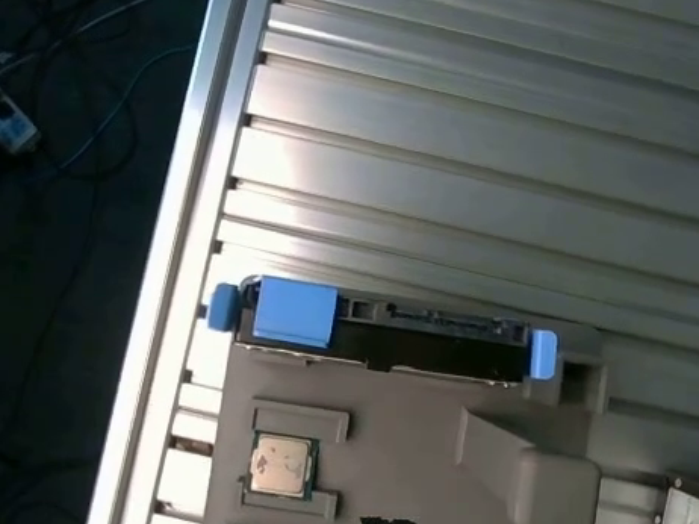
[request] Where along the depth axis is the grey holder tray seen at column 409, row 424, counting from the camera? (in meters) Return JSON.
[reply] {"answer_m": 0.352}
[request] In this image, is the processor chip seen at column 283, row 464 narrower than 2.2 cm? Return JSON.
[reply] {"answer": false}
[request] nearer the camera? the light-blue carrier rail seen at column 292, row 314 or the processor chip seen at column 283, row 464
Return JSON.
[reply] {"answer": "light-blue carrier rail"}
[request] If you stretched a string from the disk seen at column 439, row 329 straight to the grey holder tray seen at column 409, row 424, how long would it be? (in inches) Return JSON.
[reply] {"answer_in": 6.2}
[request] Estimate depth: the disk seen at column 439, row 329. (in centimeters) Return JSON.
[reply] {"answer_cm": 20.7}
